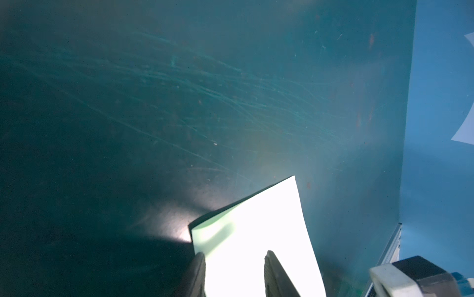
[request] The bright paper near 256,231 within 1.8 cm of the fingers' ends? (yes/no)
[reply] No.
